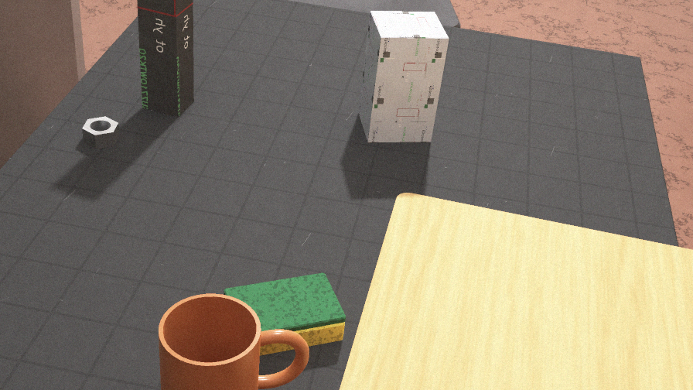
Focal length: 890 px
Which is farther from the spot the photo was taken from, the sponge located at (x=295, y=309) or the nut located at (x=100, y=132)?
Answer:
The nut.
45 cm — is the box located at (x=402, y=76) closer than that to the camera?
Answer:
nope
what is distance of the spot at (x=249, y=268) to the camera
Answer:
78.4 cm.
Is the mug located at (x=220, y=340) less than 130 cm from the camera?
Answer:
yep
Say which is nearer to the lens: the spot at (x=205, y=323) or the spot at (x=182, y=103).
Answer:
Going with the spot at (x=205, y=323).
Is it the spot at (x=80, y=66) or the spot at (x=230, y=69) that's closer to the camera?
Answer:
I'd say the spot at (x=230, y=69).
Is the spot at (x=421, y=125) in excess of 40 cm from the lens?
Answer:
yep
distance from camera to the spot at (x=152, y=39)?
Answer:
Depth: 92.7 cm.
